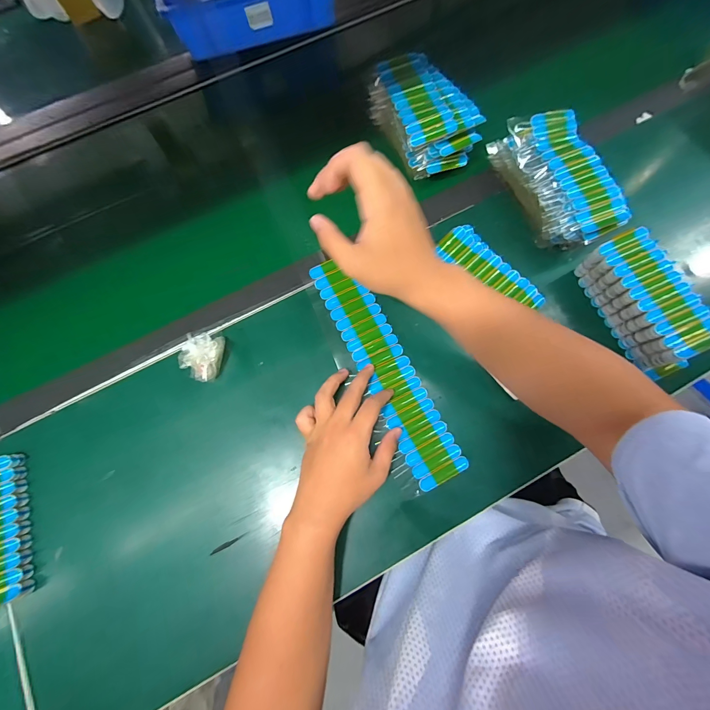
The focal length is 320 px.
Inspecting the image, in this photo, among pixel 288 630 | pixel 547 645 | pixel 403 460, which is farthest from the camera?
pixel 403 460

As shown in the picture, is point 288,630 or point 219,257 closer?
point 288,630

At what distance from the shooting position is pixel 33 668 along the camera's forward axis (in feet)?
1.101

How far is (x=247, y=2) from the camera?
0.524 metres

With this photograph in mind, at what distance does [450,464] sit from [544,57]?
1.444 meters

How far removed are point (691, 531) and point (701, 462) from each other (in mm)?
45

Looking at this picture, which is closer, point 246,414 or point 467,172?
point 246,414

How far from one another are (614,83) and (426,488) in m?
1.330

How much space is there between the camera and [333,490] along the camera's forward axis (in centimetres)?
31.2

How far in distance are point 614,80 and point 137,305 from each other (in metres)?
1.428

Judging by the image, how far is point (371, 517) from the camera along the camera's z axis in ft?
1.181

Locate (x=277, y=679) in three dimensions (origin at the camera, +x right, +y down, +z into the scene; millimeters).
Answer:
(-68, 285, 278)

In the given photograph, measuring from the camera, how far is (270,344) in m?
0.423

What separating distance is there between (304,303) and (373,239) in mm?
177

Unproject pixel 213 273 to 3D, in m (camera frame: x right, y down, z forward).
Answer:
(-0.321, -0.185, 0.732)

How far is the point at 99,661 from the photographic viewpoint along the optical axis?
13.42 inches

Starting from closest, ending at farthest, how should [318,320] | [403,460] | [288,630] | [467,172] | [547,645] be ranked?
1. [547,645]
2. [288,630]
3. [403,460]
4. [318,320]
5. [467,172]

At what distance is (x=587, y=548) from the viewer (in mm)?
264

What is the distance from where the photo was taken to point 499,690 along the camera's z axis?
226 mm

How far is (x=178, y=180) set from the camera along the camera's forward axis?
2.233 feet

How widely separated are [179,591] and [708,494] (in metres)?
0.484

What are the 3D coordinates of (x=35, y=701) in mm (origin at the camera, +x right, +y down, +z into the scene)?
(-324, 352, 327)

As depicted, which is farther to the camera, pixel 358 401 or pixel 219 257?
pixel 219 257
